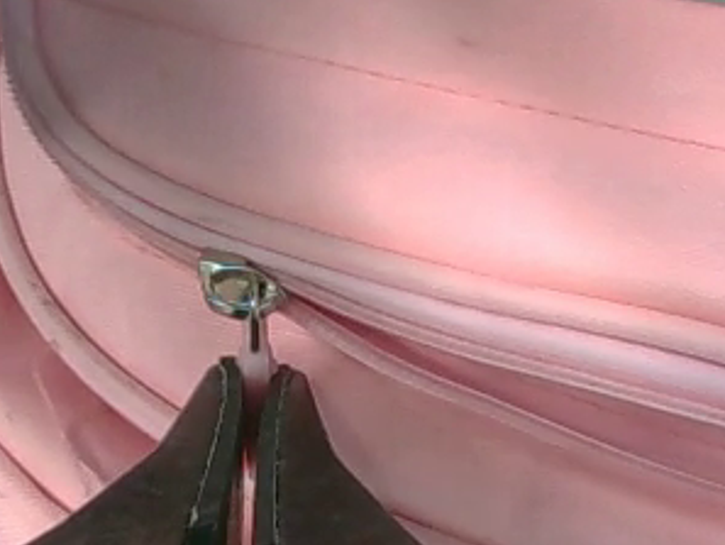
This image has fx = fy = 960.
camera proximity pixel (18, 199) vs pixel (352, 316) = Pixel (352, 316)
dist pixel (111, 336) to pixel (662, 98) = 9.7 cm
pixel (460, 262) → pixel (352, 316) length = 1.8 cm
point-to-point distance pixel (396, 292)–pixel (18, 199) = 7.5 cm
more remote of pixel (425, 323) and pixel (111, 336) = Pixel (111, 336)
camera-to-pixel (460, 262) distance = 13.9 cm
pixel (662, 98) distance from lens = 14.2 cm
